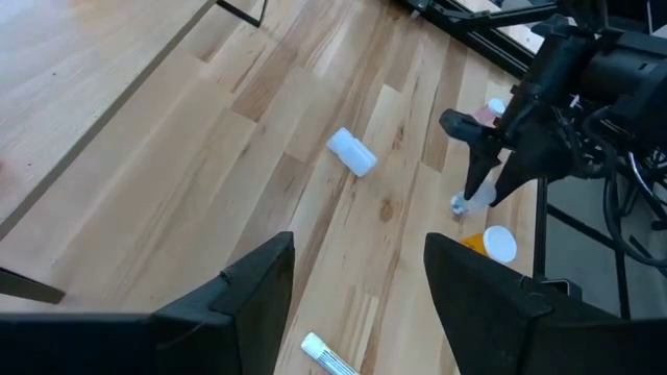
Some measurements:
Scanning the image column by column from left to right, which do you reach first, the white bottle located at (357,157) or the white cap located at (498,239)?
the white bottle
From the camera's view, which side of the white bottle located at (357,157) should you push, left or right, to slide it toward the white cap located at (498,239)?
left
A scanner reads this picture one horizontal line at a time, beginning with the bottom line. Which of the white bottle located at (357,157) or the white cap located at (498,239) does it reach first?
the white cap
